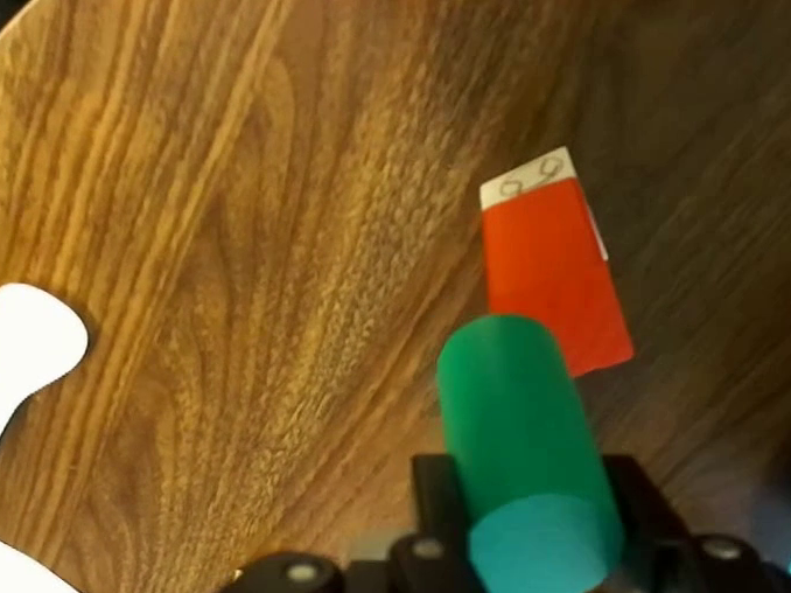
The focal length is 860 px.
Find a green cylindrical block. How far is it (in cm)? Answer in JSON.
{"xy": [518, 439], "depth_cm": 15.0}
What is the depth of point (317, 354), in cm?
33.1
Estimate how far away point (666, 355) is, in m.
0.321
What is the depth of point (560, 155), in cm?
27.1
